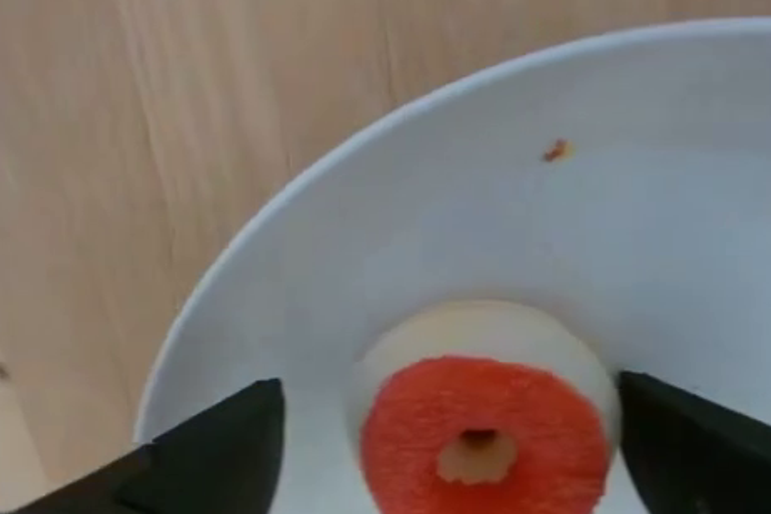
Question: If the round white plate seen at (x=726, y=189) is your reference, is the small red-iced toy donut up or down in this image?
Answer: down

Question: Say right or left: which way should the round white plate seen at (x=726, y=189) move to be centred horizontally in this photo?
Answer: left

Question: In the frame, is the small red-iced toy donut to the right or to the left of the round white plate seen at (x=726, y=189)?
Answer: left

